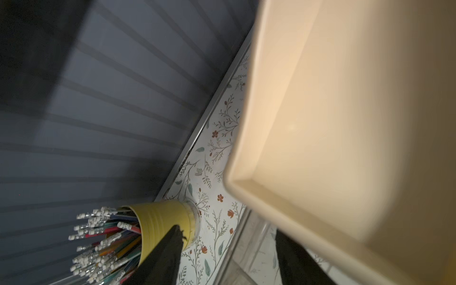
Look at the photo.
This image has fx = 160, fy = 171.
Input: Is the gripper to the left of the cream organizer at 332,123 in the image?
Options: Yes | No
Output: Yes
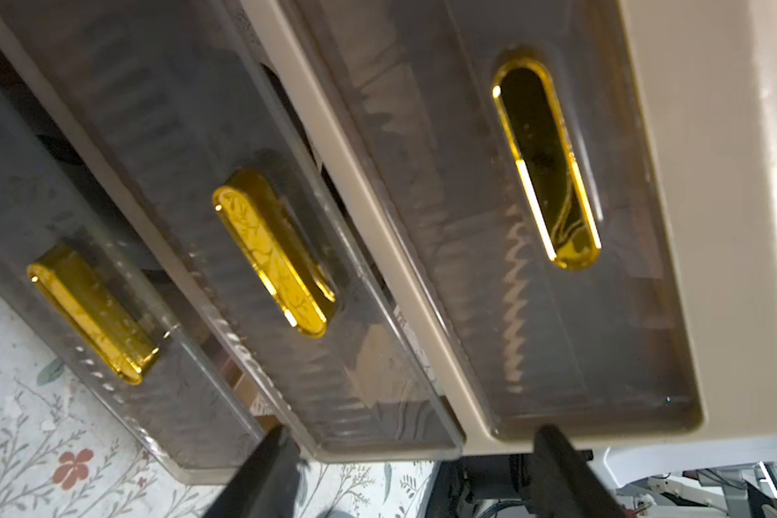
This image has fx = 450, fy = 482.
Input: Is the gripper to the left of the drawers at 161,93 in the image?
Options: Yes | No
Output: No
